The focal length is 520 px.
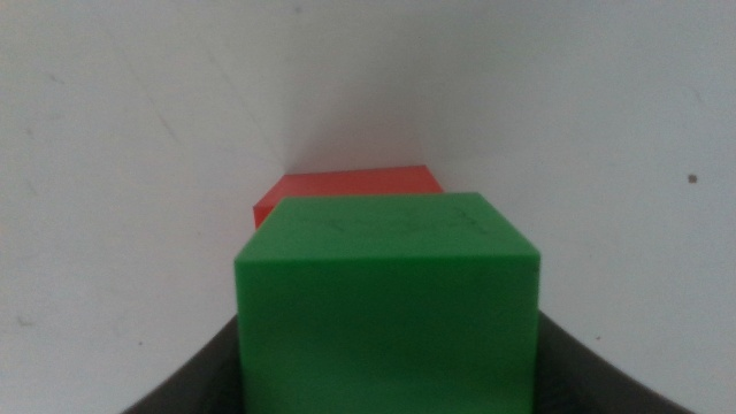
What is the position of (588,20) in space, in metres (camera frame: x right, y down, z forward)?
(0.070, -0.062, 0.170)

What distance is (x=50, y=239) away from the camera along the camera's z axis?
18.0cm

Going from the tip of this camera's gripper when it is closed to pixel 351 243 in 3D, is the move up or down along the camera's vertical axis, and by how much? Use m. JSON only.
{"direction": "up", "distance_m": 0.022}

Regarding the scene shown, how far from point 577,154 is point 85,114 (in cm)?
16.5

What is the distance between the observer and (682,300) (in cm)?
19.3

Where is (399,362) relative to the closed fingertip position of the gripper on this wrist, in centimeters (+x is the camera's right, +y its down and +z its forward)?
(0.1, 0.0, -2.2)

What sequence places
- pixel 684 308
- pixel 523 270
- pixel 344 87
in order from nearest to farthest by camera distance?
pixel 523 270
pixel 344 87
pixel 684 308

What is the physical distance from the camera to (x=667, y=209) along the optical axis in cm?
18.5

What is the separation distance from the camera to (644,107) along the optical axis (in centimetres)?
17.7

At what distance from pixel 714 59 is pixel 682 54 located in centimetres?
1.1

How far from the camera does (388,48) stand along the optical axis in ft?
0.557

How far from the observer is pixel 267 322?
0.093 m

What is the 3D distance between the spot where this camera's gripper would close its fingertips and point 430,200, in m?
0.039

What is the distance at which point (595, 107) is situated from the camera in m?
0.176

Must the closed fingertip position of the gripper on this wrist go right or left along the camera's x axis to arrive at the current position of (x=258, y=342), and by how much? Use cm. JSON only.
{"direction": "left", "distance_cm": 2.4}

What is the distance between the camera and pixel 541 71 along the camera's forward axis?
6.81 inches

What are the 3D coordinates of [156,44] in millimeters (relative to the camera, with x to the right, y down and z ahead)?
(-69, -53, 167)

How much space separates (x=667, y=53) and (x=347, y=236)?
135mm

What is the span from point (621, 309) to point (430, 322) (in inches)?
5.02

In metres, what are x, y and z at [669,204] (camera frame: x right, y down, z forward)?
(0.104, -0.002, 0.184)

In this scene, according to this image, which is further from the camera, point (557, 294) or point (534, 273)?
point (557, 294)

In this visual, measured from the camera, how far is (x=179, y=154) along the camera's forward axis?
0.574 ft

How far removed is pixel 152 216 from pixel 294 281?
106 millimetres

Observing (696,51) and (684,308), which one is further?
(684,308)

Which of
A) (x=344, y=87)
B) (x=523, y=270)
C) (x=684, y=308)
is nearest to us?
(x=523, y=270)

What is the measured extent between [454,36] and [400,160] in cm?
4.4

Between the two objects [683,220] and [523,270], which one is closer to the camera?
[523,270]
